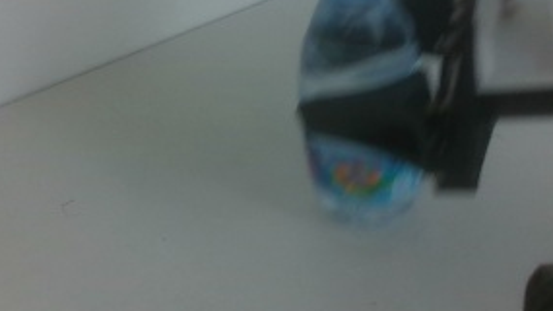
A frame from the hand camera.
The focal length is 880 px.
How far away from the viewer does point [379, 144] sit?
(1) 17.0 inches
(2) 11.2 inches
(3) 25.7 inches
1
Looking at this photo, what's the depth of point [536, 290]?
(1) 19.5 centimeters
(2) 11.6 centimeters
2
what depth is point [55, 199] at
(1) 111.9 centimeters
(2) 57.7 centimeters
2
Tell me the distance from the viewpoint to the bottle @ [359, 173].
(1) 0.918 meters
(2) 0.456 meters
2
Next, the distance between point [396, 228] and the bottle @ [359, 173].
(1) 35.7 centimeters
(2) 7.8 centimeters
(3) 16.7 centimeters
2
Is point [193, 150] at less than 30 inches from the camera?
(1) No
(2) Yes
2
